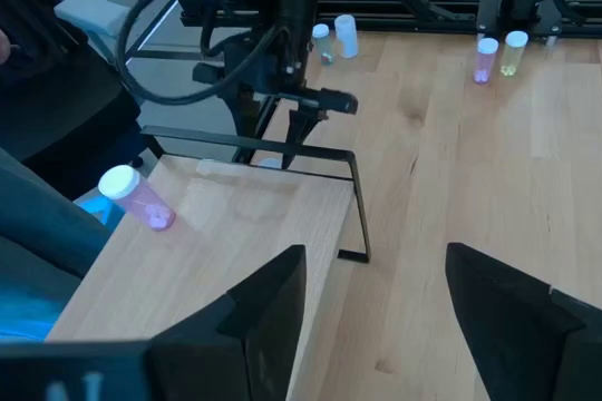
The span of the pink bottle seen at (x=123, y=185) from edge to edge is 28 mm.
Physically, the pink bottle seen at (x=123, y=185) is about 65 mm in length.
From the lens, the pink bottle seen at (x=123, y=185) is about 257 mm away.
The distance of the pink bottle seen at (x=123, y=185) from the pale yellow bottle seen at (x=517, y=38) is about 513 mm.
